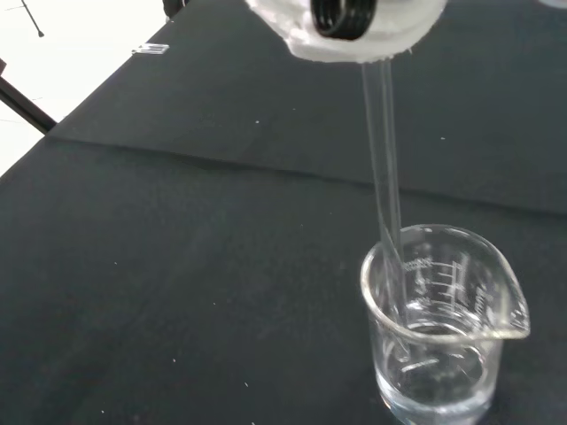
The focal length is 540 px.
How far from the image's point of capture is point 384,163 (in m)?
0.456

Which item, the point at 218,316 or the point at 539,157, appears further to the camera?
the point at 539,157

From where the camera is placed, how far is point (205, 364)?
34.9cm

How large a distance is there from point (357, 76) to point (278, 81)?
0.084m

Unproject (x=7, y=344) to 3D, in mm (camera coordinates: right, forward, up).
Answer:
(-197, 387, -93)

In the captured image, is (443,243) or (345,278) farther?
(345,278)

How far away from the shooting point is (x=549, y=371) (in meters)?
0.310

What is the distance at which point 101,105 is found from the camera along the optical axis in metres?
0.604

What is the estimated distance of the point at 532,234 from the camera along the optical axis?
381 mm

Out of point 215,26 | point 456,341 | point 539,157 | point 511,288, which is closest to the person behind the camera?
point 456,341

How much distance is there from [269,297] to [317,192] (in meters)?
0.109

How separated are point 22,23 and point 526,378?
3.135 m

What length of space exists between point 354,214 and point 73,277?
22.3cm

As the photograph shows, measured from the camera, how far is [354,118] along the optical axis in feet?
1.679

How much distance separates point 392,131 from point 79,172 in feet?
0.973

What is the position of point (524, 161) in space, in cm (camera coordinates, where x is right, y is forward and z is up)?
(19.0, 43.4, 4.1)

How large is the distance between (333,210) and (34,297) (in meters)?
0.238

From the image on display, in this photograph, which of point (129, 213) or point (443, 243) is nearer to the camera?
point (443, 243)

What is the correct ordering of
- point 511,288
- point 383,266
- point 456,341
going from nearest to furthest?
point 456,341 < point 511,288 < point 383,266

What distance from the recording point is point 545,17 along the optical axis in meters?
0.585

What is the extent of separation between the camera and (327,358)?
338 millimetres

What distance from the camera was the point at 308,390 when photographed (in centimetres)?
32.5

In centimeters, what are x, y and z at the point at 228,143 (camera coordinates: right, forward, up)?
(-5.5, 51.6, 6.7)
